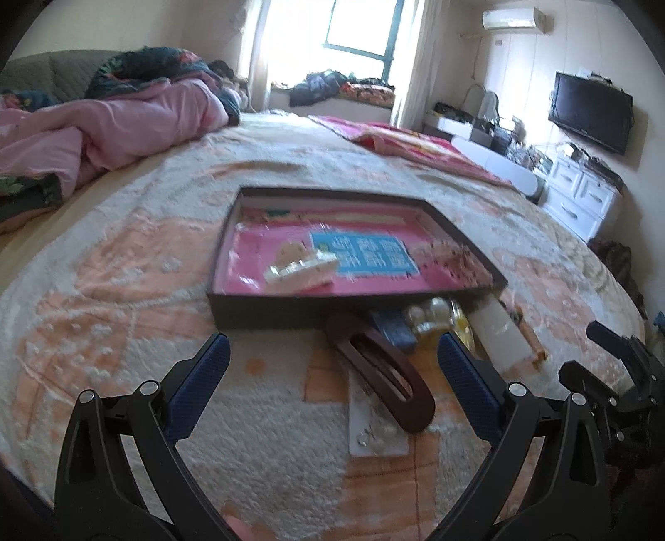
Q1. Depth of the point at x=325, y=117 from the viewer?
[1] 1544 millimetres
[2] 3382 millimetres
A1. [1] 1544 millimetres

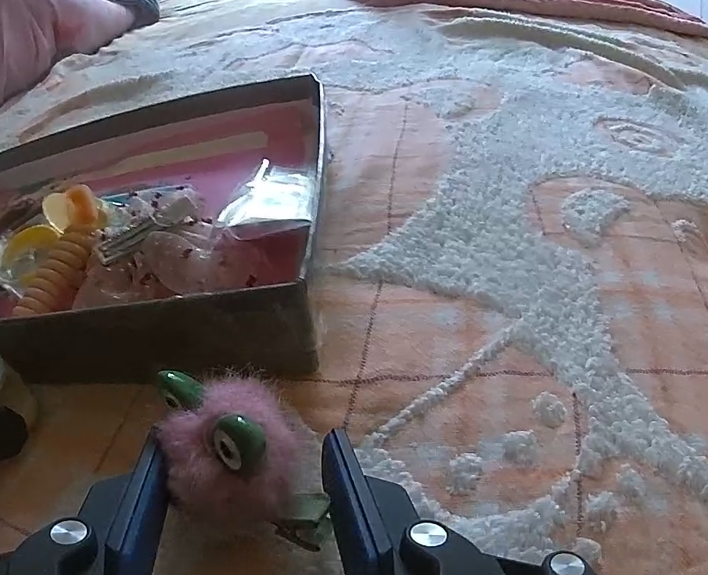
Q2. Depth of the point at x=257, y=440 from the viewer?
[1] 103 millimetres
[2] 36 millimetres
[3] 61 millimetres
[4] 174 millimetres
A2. [1] 103 millimetres

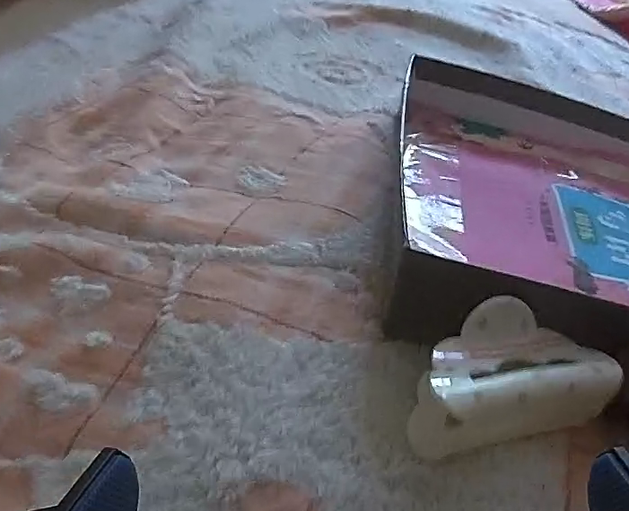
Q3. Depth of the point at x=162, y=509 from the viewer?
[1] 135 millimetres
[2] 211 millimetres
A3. [1] 135 millimetres

